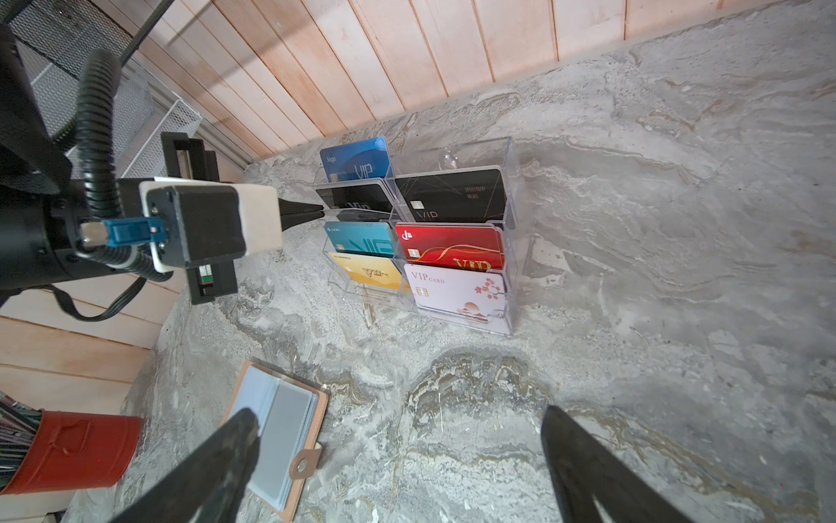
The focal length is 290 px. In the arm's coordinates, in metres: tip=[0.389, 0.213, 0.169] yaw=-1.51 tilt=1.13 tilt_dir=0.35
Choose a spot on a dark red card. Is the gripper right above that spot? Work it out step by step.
Dark red card: pixel (460, 246)
Spot straight below the gripper: (511, 442)
Offset right in the image ≈ 0.004 m
Offset up in the image ≈ 0.116 m
Image right, in the arm's axes = (cos(yaw), sin(yaw)) = (cos(-1.51), sin(-1.51)) = (0.061, -0.998)
Image up, in the arm's axes = (-sin(yaw), cos(yaw)) = (0.998, 0.061)
Move = offset right · image right + offset up · image up = 0.004 · (0.061, -0.998) + 0.116 · (0.998, 0.061) = (0.116, 0.003) m
Goal = tip + move = (0.389, 0.213) + (0.116, 0.003) = (0.505, 0.216) m
Length of the move = √(0.116² + 0.003²) = 0.116 m
Lined up (within 0.02 m)? 0.116 ≥ 0.02, so no
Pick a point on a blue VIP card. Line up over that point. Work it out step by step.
Blue VIP card: pixel (358, 160)
Spot straight below the gripper: (511, 442)
Offset right in the image ≈ -0.065 m
Offset up in the image ≈ 0.206 m
Image right, in the arm's axes = (cos(yaw), sin(yaw)) = (cos(-1.51), sin(-1.51)) = (0.061, -0.998)
Image up, in the arm's axes = (-sin(yaw), cos(yaw)) = (0.998, 0.061)
Move = offset right · image right + offset up · image up = -0.065 · (0.061, -0.998) + 0.206 · (0.998, 0.061) = (0.202, 0.077) m
Goal = tip + move = (0.389, 0.213) + (0.202, 0.077) = (0.591, 0.290) m
Length of the move = √(0.202² + 0.077²) = 0.216 m
Lined up before moving (within 0.02 m)? 0.216 ≥ 0.02, so no
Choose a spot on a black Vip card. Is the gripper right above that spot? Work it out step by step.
Black Vip card: pixel (463, 195)
Spot straight below the gripper: (511, 442)
Offset right in the image ≈ 0.018 m, ignoring height (the point only appears left of the landing spot because of the viewpoint)
Offset up in the image ≈ 0.143 m
Image right, in the arm's axes = (cos(yaw), sin(yaw)) = (cos(-1.51), sin(-1.51)) = (0.061, -0.998)
Image up, in the arm's axes = (-sin(yaw), cos(yaw)) = (0.998, 0.061)
Move = offset right · image right + offset up · image up = 0.018 · (0.061, -0.998) + 0.143 · (0.998, 0.061) = (0.144, -0.009) m
Goal = tip + move = (0.389, 0.213) + (0.144, -0.009) = (0.533, 0.204) m
Length of the move = √(0.144² + (-0.009)²) = 0.144 m
Lined up (within 0.02 m)? 0.144 ≥ 0.02, so no
